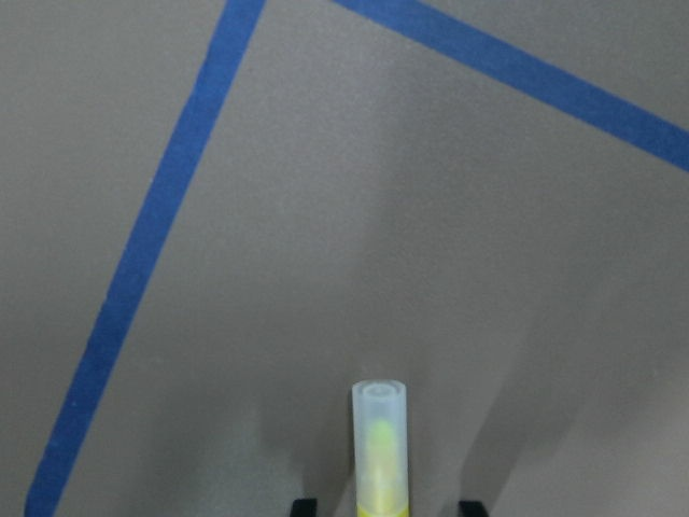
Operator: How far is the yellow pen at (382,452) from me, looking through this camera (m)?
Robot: Approximately 0.147 meters.
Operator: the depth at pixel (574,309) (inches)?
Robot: I'd say 5.9 inches.
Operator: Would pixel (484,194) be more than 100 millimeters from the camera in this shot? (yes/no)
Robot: Yes.
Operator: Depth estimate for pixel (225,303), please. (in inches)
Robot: I'd estimate 5.9 inches.
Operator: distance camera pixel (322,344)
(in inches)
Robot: The camera is 6.0 inches from pixel (322,344).
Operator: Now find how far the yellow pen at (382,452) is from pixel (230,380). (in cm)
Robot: My estimate is 5.1 centimeters.
